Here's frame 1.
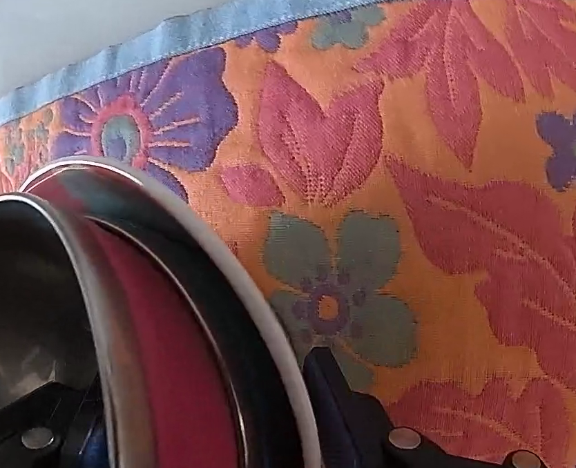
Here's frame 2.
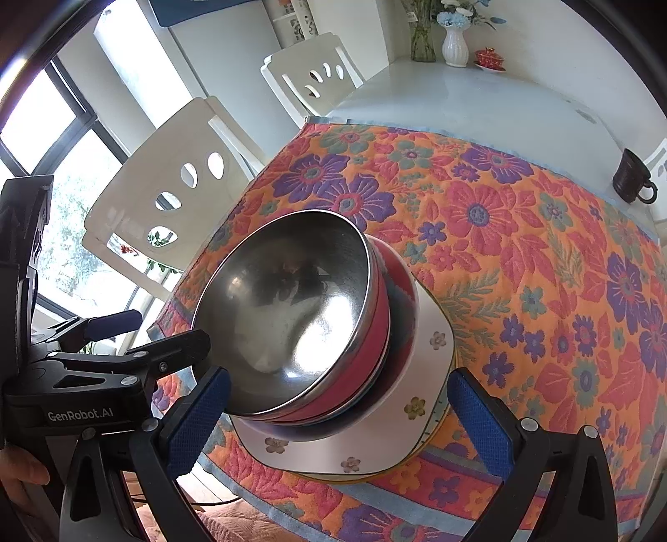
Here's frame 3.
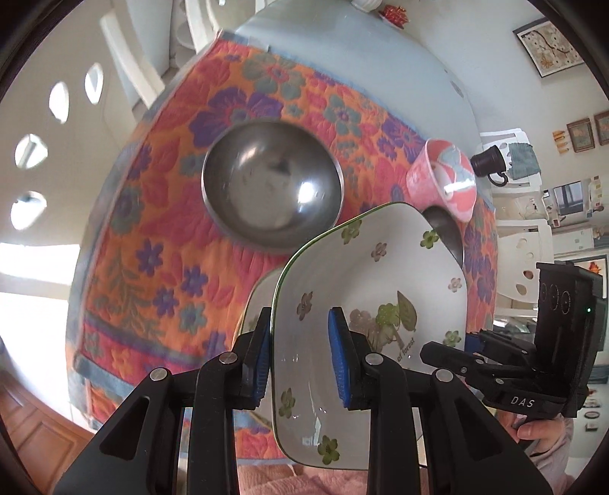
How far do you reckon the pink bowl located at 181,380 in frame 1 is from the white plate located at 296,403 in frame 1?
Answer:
2.6 centimeters
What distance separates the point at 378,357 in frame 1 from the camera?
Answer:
14.2 centimeters
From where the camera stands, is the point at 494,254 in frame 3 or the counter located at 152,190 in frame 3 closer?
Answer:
The counter located at 152,190 in frame 3
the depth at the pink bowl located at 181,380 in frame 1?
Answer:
7.9 centimeters
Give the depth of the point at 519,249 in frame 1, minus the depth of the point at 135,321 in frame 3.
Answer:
-3.9 centimeters
